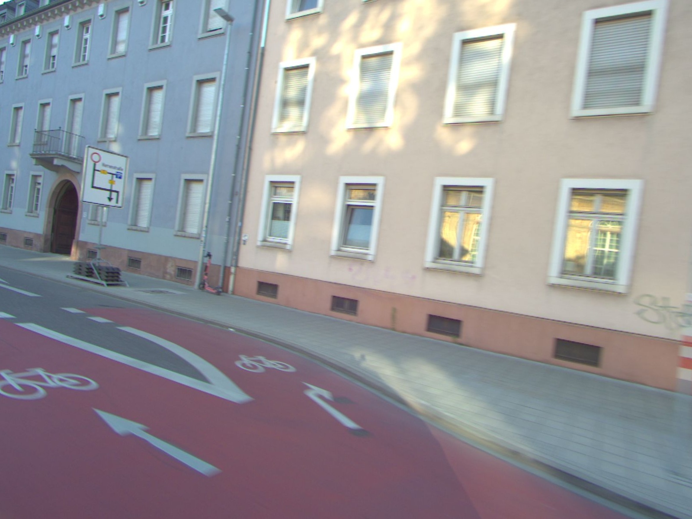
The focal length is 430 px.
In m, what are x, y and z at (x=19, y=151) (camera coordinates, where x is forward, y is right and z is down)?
(22.43, -16.83, -5.34)

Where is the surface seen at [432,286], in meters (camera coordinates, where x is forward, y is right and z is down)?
(10.28, 2.10, 0.62)

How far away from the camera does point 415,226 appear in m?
10.6

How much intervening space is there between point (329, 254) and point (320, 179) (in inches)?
82.9

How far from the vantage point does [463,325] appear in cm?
971

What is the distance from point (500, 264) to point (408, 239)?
2.30 meters

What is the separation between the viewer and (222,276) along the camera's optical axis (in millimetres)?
13882

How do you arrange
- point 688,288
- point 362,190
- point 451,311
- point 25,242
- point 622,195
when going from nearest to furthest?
point 688,288 < point 622,195 < point 451,311 < point 362,190 < point 25,242

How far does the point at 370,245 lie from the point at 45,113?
19.8m

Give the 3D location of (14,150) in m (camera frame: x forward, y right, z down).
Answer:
(22.68, -17.24, -5.44)

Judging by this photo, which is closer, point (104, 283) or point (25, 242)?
point (104, 283)

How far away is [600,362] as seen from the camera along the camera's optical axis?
820cm

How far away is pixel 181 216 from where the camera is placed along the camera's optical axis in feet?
50.7

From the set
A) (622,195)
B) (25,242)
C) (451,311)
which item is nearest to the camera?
(622,195)

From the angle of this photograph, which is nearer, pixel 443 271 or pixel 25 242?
pixel 443 271

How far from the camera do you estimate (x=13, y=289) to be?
973 cm

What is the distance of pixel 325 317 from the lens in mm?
11354

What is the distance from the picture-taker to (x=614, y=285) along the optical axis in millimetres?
8356

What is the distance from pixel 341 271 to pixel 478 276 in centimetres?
376

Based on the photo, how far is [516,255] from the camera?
365 inches

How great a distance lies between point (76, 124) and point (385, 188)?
1654 cm

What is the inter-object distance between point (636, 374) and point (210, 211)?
12551 millimetres

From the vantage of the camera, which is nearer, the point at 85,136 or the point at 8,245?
the point at 85,136
